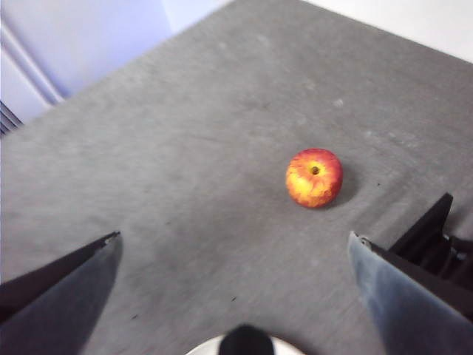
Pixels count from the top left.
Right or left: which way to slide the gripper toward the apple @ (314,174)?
right
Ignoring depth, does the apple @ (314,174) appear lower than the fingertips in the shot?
no
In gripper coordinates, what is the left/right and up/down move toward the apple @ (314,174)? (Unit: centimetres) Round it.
right 9cm, then down 7cm
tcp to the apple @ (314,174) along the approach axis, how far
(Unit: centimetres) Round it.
25cm
